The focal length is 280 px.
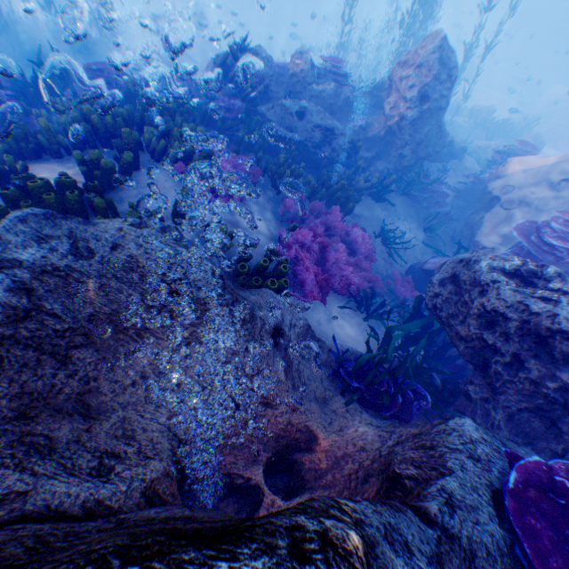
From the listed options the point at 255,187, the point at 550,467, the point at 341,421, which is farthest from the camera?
the point at 255,187

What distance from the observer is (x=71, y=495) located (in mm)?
1488

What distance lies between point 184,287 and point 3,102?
24.3 ft

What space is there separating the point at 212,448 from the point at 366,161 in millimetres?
10520

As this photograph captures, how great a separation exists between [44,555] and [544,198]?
11.5 m

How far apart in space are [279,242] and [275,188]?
232cm

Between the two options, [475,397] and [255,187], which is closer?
[475,397]

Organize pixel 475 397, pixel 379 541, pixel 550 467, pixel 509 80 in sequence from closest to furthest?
pixel 379 541 < pixel 550 467 < pixel 475 397 < pixel 509 80

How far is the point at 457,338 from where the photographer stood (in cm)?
407

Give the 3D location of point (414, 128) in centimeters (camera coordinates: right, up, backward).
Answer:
(444, 531, -969)

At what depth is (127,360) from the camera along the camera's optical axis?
7.36 ft

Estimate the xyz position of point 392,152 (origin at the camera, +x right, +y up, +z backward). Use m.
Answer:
(3.89, 4.76, -10.26)

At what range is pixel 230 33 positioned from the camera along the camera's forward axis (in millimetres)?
38375

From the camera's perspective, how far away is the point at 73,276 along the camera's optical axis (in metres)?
2.05

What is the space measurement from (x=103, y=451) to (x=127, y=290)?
1101 mm

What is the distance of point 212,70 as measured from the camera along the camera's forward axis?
8562 mm

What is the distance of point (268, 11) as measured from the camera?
119 ft

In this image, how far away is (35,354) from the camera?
6.04 feet

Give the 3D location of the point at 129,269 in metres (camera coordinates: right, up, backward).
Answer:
(-1.22, 0.11, -2.23)

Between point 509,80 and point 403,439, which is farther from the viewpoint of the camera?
point 509,80

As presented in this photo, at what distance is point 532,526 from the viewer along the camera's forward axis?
2033 mm

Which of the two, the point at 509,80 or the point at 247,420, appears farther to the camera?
the point at 509,80

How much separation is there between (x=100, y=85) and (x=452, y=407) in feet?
35.2
